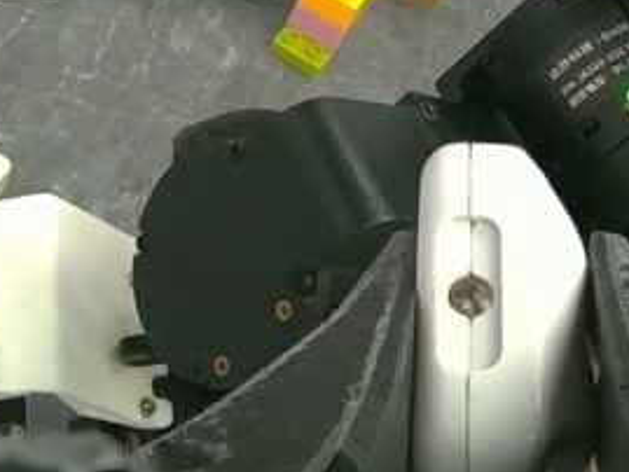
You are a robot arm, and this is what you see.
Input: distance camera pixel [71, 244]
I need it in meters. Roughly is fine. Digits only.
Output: 0.29
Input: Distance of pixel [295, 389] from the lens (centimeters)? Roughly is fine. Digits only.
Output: 9
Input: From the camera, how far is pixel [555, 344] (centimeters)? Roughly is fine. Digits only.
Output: 11
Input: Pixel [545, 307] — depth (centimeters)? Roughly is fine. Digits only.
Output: 11
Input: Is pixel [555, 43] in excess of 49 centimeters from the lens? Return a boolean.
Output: false
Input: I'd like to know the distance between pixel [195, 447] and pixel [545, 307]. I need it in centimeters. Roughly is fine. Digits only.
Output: 5
